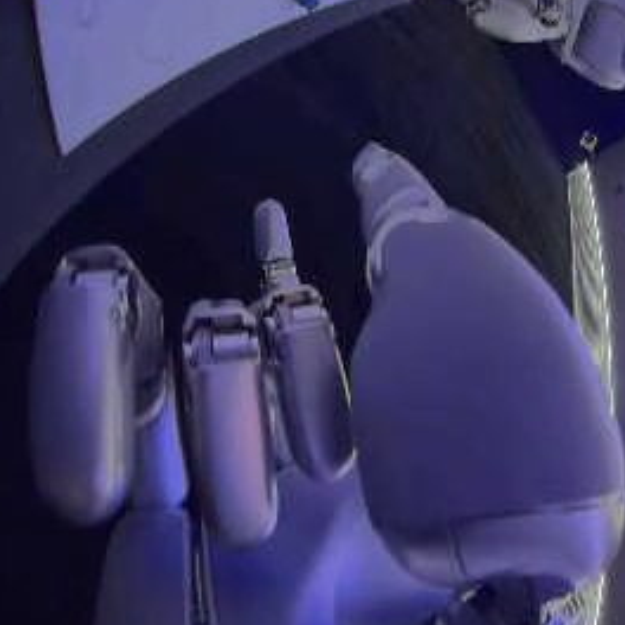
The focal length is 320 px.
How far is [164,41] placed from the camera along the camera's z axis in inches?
6.87

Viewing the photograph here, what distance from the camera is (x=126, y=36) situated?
143 millimetres

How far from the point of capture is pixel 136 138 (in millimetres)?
252

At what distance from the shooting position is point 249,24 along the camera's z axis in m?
0.240

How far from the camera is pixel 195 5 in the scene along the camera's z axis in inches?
6.63

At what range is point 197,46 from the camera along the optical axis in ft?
0.684
